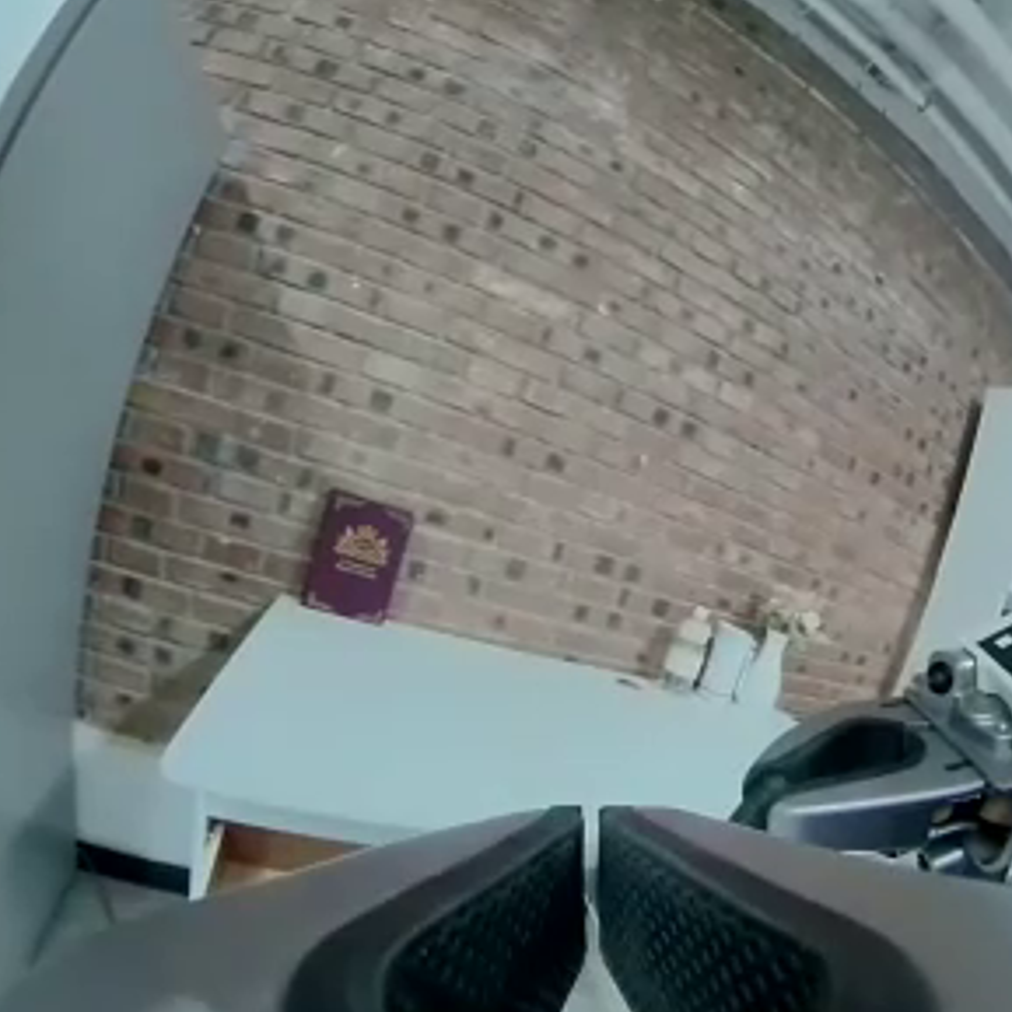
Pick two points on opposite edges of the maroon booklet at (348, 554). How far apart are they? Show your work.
Real span ~ 16.4 cm
Edge pixels: (313, 544), (400, 571)
Span in pixels = sqrt((400 - 313)**2 + (571 - 544)**2) = 91 px
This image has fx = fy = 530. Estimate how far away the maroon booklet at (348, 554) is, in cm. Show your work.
Depth = focal length * real span / span in pixels = 530 * 16.4 / 91 = 95.5 cm
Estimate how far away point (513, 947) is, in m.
0.073
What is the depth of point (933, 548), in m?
1.570
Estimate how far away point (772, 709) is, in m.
1.287
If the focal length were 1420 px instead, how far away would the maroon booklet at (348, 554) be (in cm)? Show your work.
Depth = focal length * real span / span in pixels = 1420 * 16.4 / 91 = 255.9 cm
